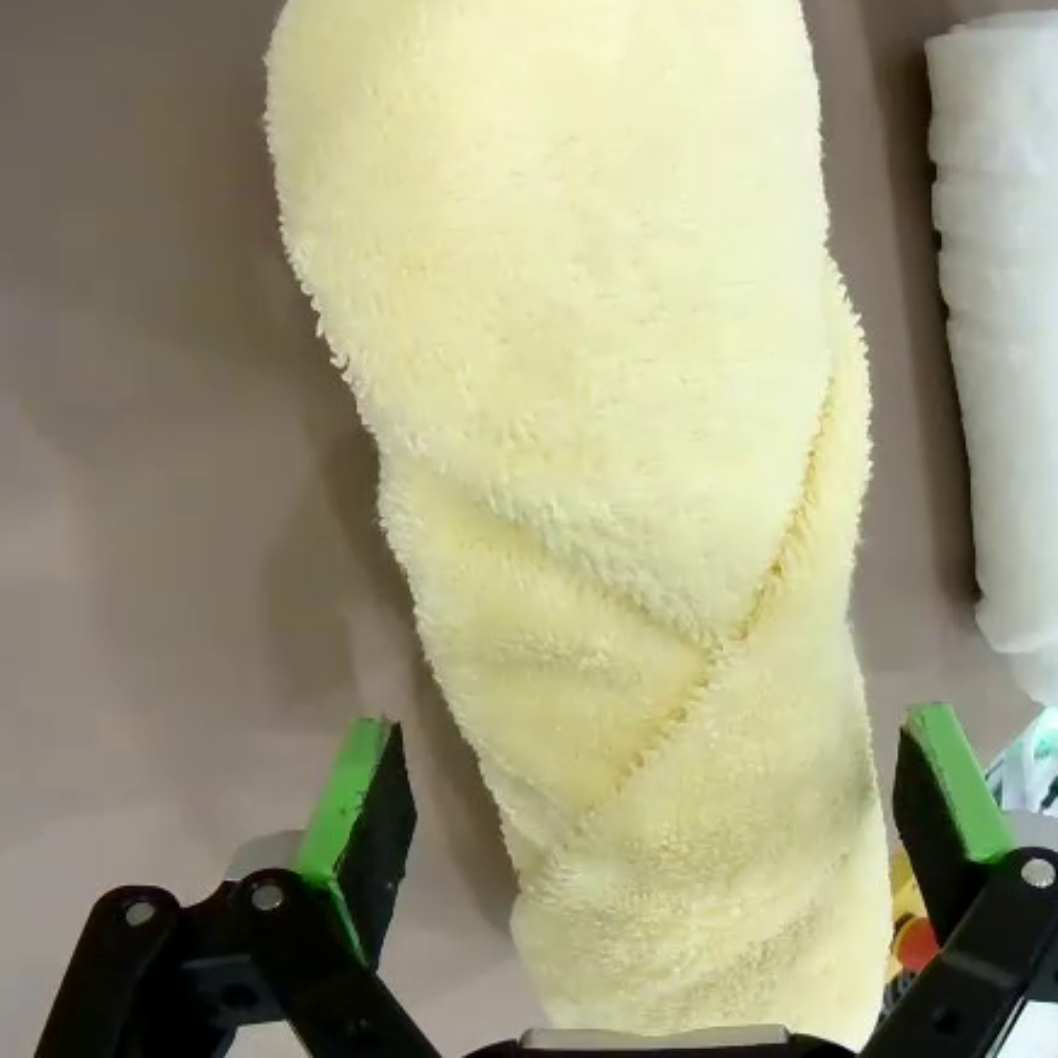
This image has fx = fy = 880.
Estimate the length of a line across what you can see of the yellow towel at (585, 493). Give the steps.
Physical size ≈ 7.5 cm
Opposite edges: (385, 530), (872, 442)
Size in pixels = sqrt((872 - 385)^2 + (530 - 442)^2) = 495 px
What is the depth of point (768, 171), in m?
0.114
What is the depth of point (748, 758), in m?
0.130
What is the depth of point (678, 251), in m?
0.108
